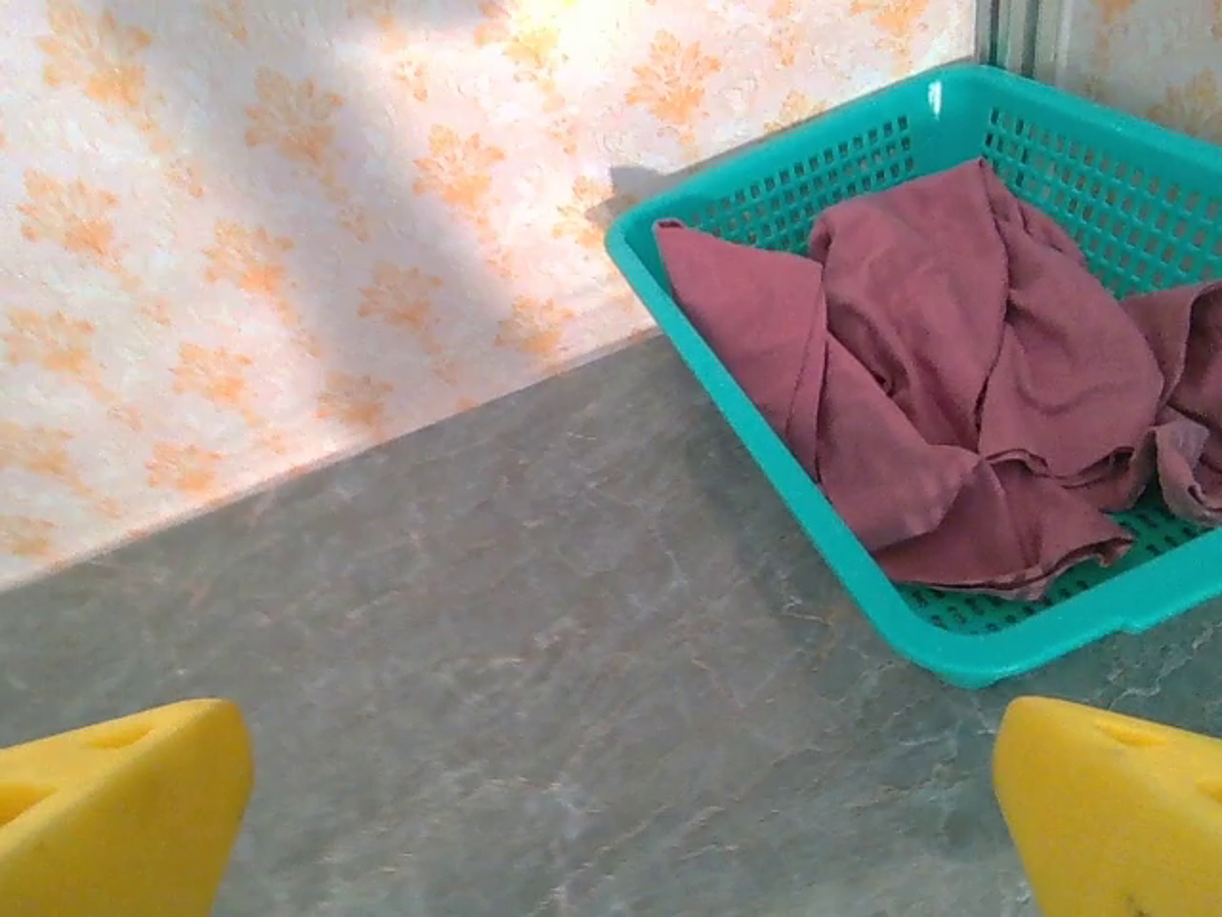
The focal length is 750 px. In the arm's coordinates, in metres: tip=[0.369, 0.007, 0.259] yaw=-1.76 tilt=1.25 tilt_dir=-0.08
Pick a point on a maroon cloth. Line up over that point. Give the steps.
Maroon cloth: at (969, 396)
Spot straight below the gripper: below the picture
Error right in the picture ≈ 0.119 m
Error up in the picture ≈ 0.245 m
Picture right, in the arm's axes = (cos(yaw), sin(yaw)) = (cos(-1.76), sin(-1.76)) = (-0.188, -0.982)
Picture up, in the arm's axes = (-sin(yaw), cos(yaw)) = (0.982, -0.188)
Move = error right × picture right + error up × picture up = 0.119 × (-0.188, -0.982) + 0.245 × (0.982, -0.188) = (0.218, -0.163) m
Goal = tip + move = (0.369, 0.007) + (0.218, -0.163) = (0.587, -0.156) m
Distance to move = √(0.218² + (-0.163)²) = 0.272 m
Lined up to begin with (within 0.02 m)? 0.272 ≥ 0.02, so no
